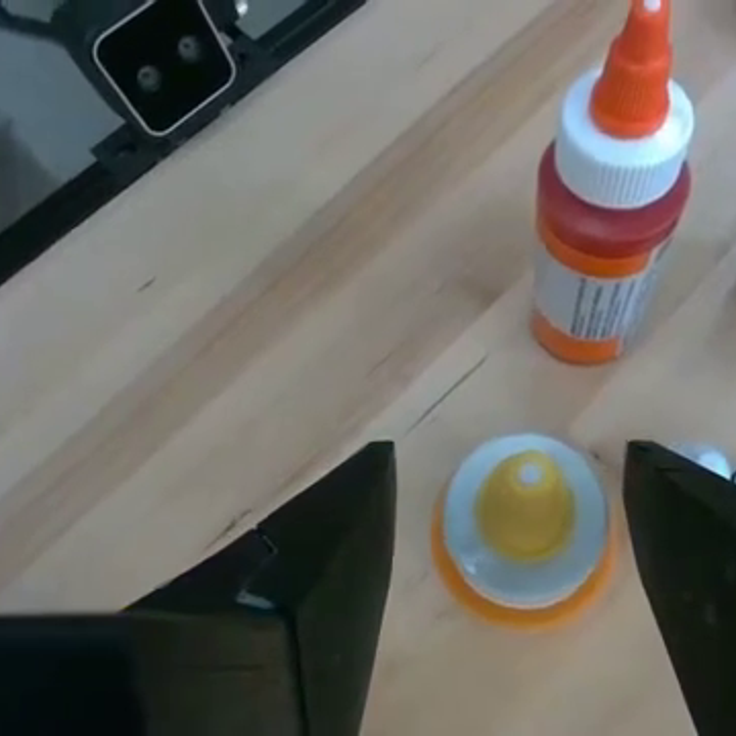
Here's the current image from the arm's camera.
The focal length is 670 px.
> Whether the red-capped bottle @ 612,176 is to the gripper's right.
Yes.
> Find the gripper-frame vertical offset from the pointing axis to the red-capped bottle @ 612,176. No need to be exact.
4 centimeters up.
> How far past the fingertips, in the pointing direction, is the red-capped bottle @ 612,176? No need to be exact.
~4 centimeters.
